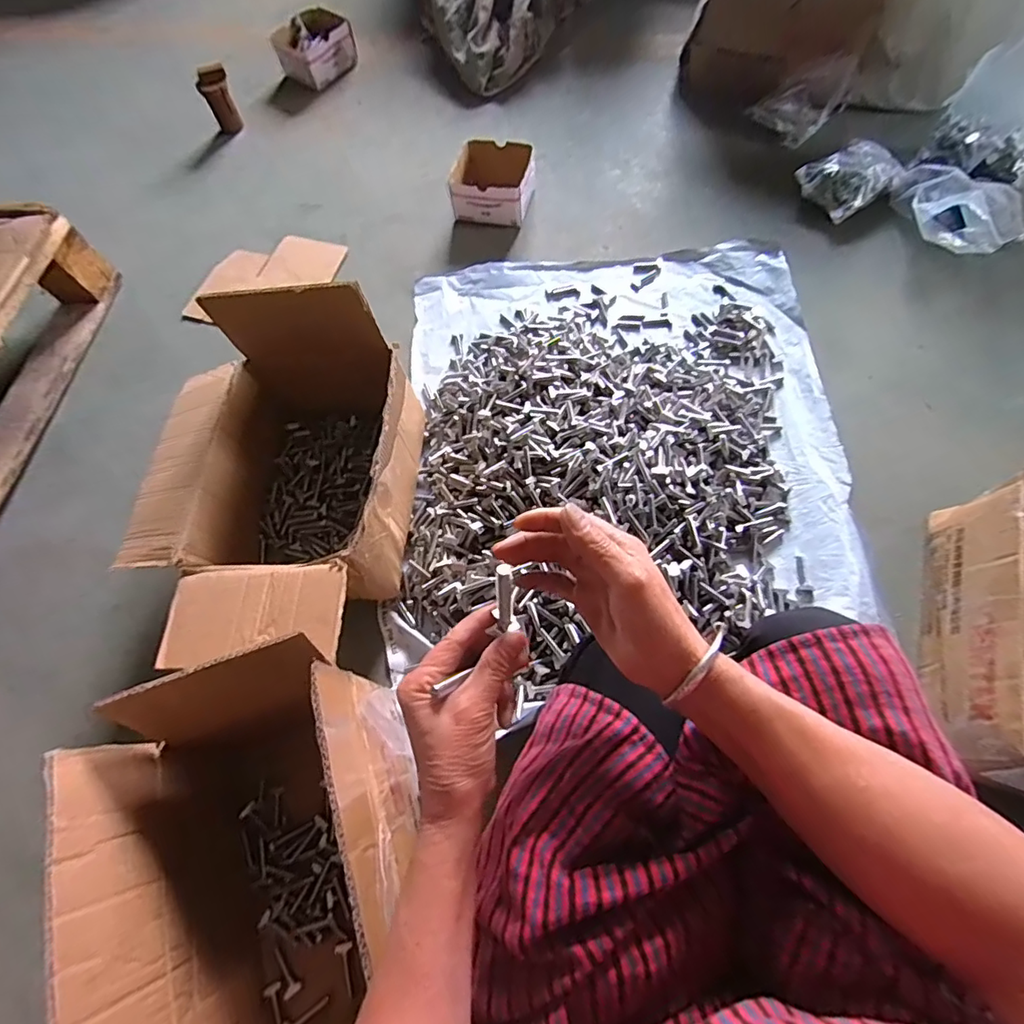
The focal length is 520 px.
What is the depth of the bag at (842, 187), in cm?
102.1
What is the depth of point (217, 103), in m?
1.20
